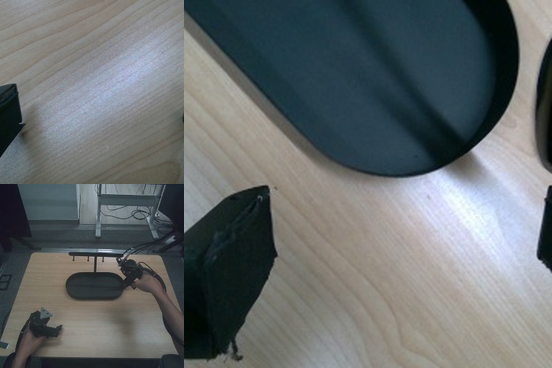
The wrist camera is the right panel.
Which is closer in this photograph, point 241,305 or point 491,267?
point 241,305

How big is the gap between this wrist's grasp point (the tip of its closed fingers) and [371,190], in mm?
117

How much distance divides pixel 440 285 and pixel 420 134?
107mm

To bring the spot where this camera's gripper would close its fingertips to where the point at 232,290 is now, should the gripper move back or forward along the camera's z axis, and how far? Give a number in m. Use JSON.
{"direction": "back", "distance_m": 0.040}

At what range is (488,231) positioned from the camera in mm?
234

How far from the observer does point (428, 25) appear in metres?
0.230

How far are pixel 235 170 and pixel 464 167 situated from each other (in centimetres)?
15.6

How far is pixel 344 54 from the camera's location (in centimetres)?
22.7

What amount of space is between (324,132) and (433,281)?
0.418 ft

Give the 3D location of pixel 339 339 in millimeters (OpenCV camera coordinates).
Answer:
(-19, 107, 228)

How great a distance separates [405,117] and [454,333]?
15.6cm

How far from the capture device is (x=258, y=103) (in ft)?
0.735

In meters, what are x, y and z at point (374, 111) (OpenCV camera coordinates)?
(0.005, -0.050, 0.229)

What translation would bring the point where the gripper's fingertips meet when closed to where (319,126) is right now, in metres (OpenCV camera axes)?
(-0.044, -0.045, 0.115)

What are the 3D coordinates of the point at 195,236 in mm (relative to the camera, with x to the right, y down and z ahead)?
(-35, 11, 69)

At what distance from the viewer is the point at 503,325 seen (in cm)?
23.5

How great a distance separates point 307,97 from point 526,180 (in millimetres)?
165

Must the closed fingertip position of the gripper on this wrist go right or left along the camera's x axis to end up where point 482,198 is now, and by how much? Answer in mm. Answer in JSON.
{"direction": "right", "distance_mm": 69}

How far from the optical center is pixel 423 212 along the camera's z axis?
23.1cm

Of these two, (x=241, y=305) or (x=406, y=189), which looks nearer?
(x=241, y=305)

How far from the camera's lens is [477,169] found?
0.233m

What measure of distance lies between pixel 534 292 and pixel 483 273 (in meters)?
0.041

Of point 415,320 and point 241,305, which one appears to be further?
point 415,320

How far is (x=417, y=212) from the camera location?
0.231 metres

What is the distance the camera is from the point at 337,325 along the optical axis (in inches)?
8.99
